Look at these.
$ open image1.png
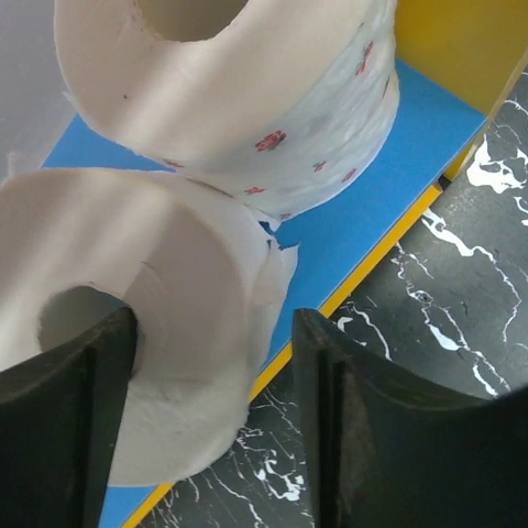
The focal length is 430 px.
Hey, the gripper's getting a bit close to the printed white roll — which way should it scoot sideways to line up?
left
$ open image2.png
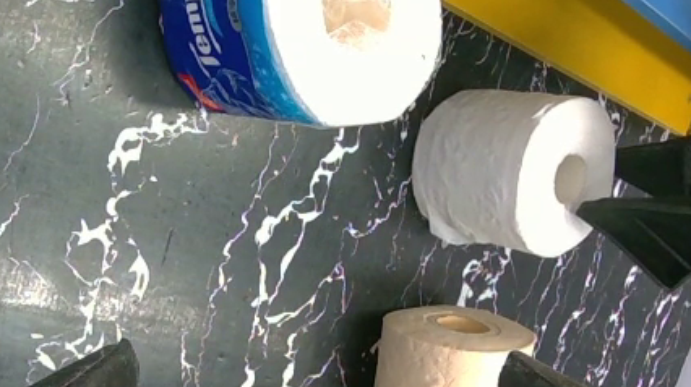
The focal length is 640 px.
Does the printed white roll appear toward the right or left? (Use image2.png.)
right
